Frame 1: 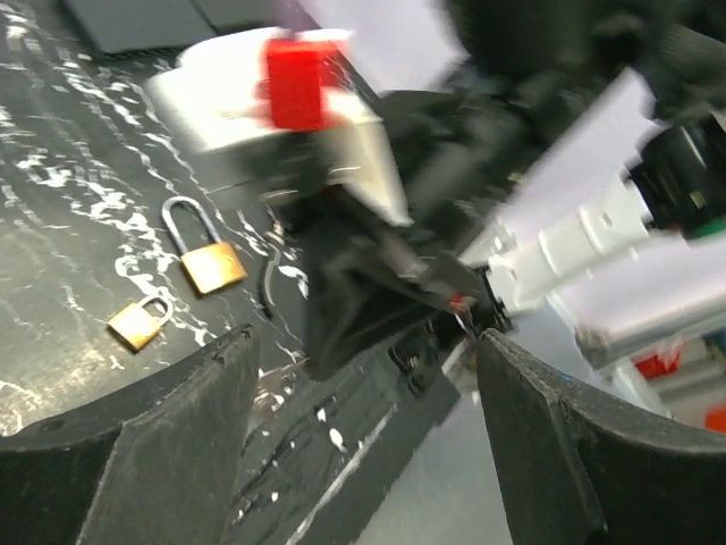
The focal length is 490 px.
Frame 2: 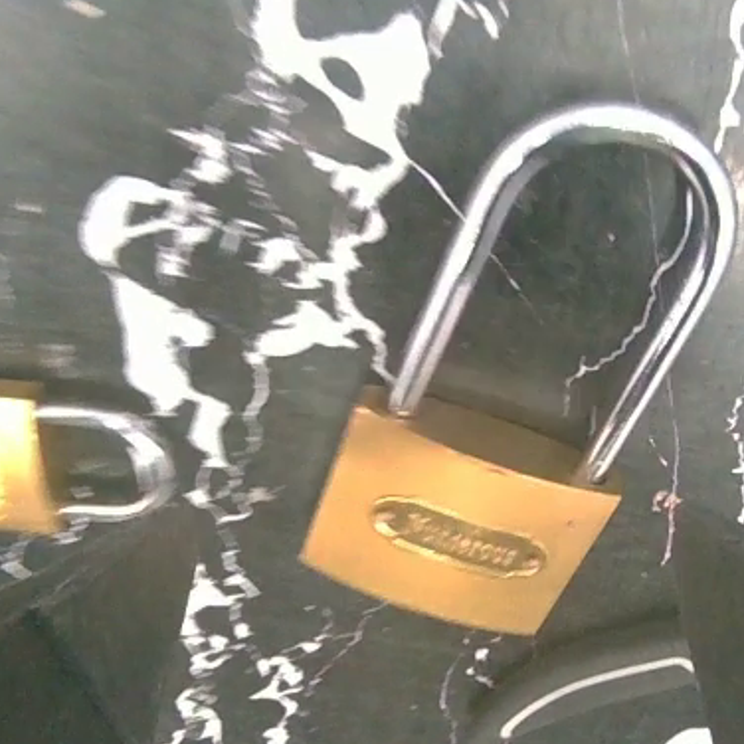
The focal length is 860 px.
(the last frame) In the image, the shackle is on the right.
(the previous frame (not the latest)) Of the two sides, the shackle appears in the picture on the left.
